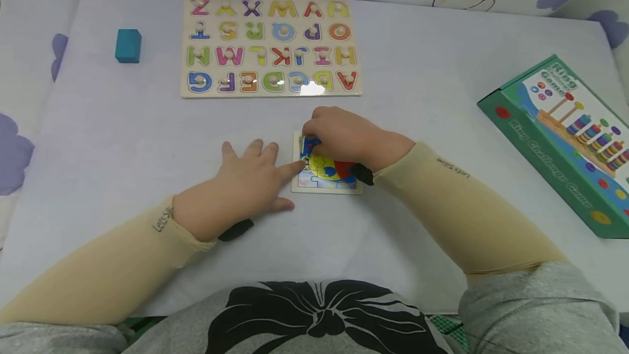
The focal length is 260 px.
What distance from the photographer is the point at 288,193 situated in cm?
39.0

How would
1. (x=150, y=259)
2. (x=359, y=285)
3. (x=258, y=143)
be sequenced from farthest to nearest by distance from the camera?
(x=258, y=143), (x=359, y=285), (x=150, y=259)

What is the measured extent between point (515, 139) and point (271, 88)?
0.422 m

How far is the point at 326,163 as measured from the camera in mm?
407

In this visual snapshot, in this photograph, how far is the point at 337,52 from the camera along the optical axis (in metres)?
0.458

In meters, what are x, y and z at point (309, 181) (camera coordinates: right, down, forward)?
(-0.008, 0.008, 0.397)

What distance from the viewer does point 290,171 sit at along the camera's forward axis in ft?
1.179

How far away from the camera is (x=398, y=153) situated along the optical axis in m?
0.293

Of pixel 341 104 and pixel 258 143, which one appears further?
pixel 341 104

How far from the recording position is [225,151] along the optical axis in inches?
13.71

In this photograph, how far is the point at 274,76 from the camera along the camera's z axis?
430mm

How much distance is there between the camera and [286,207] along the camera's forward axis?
359 mm

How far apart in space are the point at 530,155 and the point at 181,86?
0.590 metres

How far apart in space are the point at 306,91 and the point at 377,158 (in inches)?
8.16

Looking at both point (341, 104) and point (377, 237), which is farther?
point (341, 104)

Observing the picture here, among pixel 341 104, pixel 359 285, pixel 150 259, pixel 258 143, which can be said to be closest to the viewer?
pixel 150 259

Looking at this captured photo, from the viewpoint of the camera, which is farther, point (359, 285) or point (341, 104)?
point (341, 104)

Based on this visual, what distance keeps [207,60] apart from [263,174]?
27.1 cm

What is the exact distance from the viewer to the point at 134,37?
417 millimetres

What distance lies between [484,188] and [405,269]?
182 millimetres

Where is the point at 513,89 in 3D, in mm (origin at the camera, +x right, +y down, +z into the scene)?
(321, -156, 422)

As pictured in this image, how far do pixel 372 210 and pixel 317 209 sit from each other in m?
0.085

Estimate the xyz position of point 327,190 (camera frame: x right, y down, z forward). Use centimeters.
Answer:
(2.0, 2.2, 39.7)
